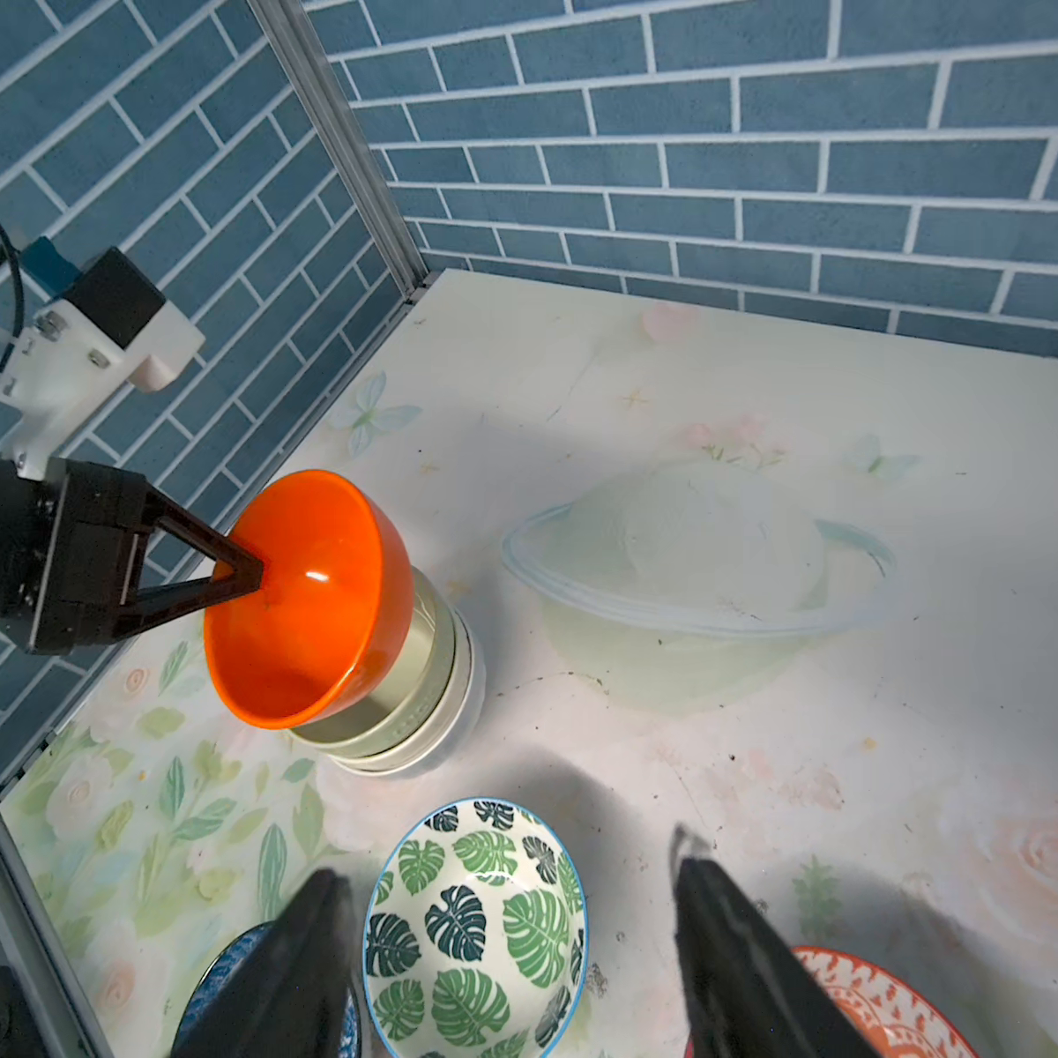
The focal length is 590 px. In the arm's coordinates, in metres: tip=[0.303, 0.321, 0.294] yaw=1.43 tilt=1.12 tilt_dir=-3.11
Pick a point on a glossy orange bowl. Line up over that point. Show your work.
Glossy orange bowl: pixel (309, 596)
Spot straight below the gripper: (678, 970)
Error right in the picture ≈ -0.153 m
Error up in the picture ≈ 0.150 m
Picture right, in the arm's axes = (cos(yaw), sin(yaw)) = (cos(1.43), sin(1.43)) = (0.140, 0.990)
Picture up, in the arm's axes = (-sin(yaw), cos(yaw)) = (-0.990, 0.140)
Move = error right × picture right + error up × picture up = -0.153 × (0.140, 0.990) + 0.150 × (-0.990, 0.140) = (-0.170, -0.130) m
Goal = tip + move = (0.303, 0.321) + (-0.170, -0.130) = (0.133, 0.191) m
Length of the move = √((-0.170)² + (-0.130)²) = 0.214 m
Already lined up (within 0.02 m)? 0.214 ≥ 0.02, so no
